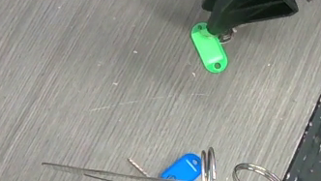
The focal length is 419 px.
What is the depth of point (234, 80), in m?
0.39
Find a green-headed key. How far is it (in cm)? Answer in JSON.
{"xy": [210, 49], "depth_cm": 38.4}
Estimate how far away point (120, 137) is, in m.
0.37
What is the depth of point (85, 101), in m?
0.36
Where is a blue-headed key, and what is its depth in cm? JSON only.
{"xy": [181, 170], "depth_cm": 36.3}
